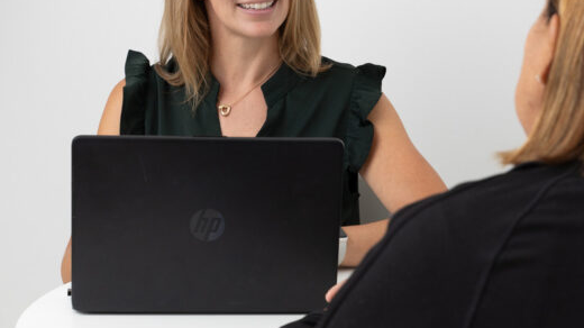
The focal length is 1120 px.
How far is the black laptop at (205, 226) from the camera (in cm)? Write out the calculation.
Opposite edges: (71, 224), (340, 228)
Real size ~ 37.3 cm
Size in pixels = sqrt((340 - 71)**2 + (228 - 224)**2) = 269 px
Distance = focal length * real size / size in pixels = 1120 * 37.3 / 269 = 155.3 cm
